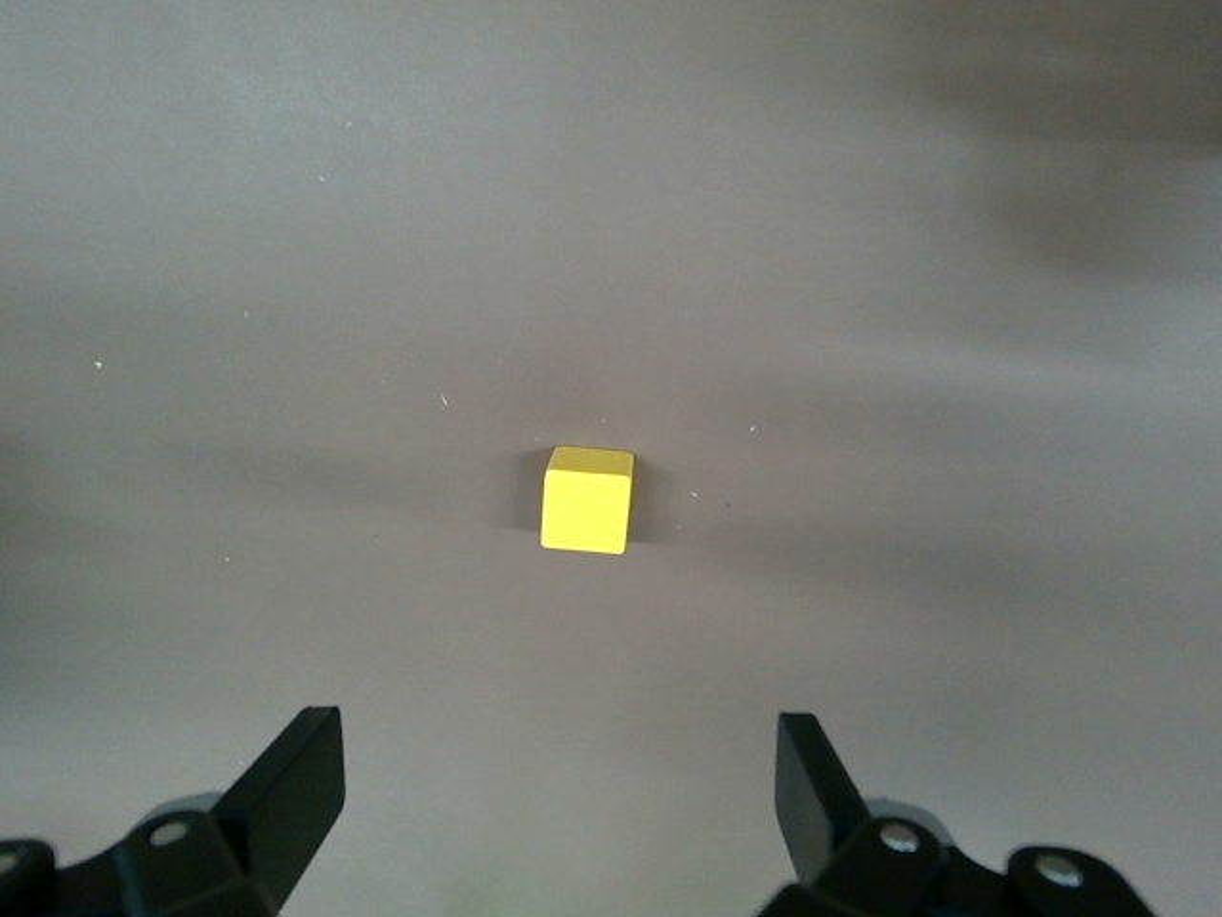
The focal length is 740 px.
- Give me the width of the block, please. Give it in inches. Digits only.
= 2.0
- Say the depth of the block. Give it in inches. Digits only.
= 16.8
